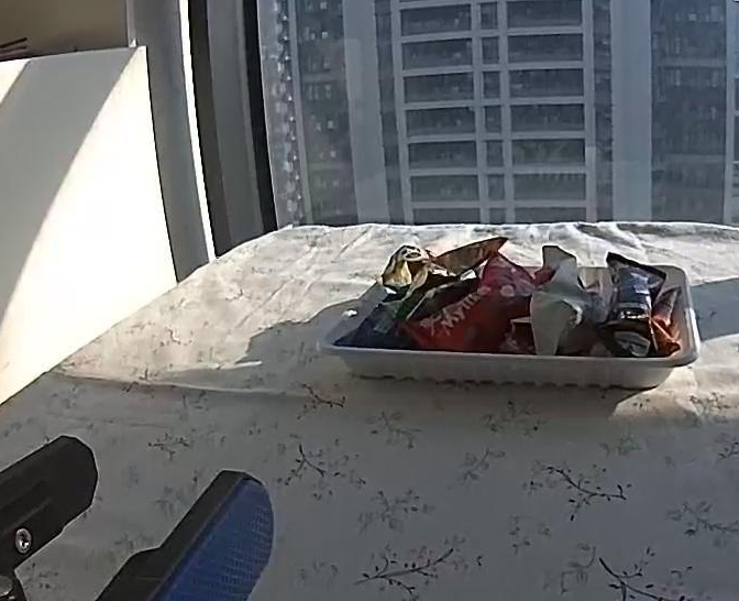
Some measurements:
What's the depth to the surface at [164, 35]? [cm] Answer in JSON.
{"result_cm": 89.4}
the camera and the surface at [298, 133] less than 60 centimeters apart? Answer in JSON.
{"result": false}
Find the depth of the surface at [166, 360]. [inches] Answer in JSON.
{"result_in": 23.1}
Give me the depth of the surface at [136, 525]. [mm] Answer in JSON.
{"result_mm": 367}
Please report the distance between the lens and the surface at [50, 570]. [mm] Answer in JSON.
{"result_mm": 331}
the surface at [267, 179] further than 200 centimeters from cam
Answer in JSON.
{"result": false}
